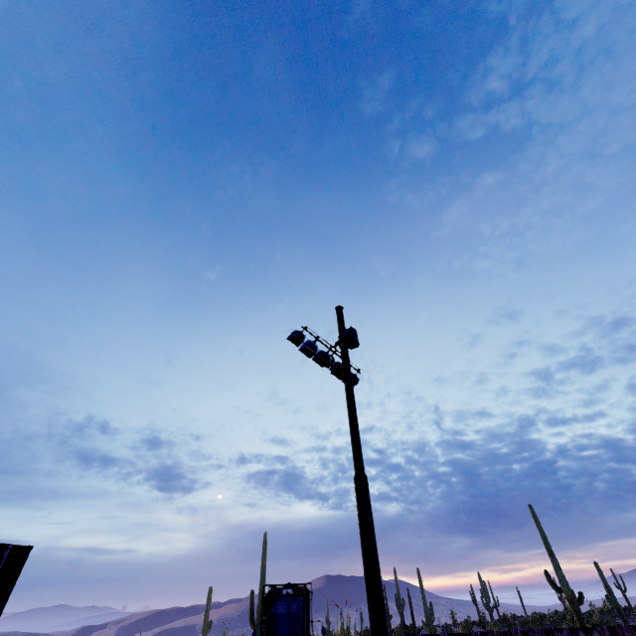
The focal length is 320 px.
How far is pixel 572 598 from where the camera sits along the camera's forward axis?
24344 mm

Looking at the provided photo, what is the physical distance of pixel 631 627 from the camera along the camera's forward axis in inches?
615

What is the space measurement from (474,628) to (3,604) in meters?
95.0

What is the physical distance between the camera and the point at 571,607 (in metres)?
24.1

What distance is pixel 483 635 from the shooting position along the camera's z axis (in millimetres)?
16922

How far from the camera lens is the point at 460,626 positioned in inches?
2306

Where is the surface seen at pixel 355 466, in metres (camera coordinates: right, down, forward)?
(0.91, 3.61, 7.73)

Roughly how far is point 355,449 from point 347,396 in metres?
1.51

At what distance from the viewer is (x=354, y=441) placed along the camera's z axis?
811cm

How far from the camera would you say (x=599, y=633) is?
15812 mm

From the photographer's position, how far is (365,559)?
646 centimetres

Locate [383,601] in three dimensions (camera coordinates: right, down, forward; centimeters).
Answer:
(123, 538, 603)

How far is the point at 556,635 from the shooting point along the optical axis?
1617 cm

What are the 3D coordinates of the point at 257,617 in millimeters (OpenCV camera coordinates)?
(-5102, 25424, 26984)
